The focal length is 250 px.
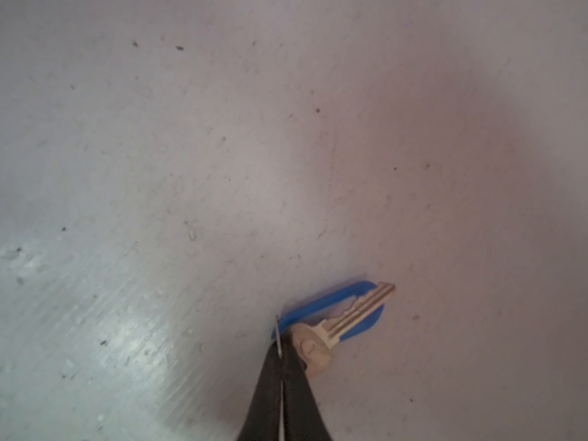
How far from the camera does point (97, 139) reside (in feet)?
0.27

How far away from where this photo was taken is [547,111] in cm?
12.7

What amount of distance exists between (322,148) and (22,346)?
0.424 feet

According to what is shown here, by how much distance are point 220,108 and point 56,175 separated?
2.42 inches

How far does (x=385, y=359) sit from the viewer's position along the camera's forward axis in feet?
0.37

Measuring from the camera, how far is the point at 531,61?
123 mm

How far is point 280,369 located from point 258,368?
0.03 metres

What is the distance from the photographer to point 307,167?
0.331 feet

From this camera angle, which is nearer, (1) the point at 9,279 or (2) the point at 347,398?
(1) the point at 9,279

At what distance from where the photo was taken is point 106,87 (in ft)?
0.27

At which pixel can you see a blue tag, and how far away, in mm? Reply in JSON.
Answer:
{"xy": [320, 305], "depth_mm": 104}

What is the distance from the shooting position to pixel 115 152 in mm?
85

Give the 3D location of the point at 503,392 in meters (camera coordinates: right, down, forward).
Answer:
(0.101, 0.078, 0.127)

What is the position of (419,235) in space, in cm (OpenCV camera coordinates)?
(5.5, 0.6, 11.4)

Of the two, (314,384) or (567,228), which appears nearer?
(314,384)

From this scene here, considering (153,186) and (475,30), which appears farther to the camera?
(475,30)

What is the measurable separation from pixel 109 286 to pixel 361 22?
13.8cm

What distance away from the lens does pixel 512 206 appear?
0.408ft

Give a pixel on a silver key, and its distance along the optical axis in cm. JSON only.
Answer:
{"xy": [346, 322], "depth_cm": 10.4}
